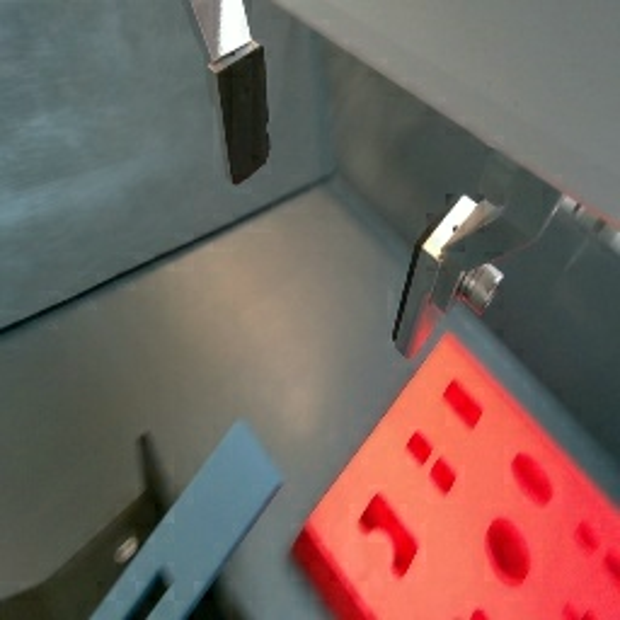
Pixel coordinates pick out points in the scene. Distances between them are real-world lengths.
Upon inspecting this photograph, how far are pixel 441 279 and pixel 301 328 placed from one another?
0.321 meters

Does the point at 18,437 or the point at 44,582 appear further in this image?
the point at 18,437

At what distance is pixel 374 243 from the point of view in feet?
1.777

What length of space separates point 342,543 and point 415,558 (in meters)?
0.056

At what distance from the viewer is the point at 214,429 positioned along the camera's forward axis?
13.34 inches

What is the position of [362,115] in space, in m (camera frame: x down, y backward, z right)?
(-0.217, -0.558, 0.088)

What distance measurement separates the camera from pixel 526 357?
480 mm

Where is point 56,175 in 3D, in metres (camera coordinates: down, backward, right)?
(-0.095, -0.354, -0.233)

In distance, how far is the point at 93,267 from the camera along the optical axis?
373 mm

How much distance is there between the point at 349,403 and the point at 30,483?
0.910 feet

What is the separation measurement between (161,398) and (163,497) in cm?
10.9

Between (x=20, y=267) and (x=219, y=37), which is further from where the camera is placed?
(x=20, y=267)

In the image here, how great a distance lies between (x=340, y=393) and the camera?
39.5 cm

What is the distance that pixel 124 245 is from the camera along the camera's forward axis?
0.392 metres

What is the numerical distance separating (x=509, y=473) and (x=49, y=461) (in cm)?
38.6

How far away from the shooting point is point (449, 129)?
0.486 metres

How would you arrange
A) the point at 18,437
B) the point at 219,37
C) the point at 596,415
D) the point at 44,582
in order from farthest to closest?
the point at 596,415 → the point at 18,437 → the point at 44,582 → the point at 219,37

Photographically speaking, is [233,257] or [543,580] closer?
[543,580]

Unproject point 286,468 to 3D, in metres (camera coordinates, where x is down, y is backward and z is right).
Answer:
(0.107, -0.339, -0.014)

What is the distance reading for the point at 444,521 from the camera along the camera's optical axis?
29.6cm

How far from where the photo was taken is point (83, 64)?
1.216 ft

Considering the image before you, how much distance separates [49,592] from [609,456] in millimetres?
566

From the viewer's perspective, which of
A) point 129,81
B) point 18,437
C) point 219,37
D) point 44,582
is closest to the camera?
point 219,37
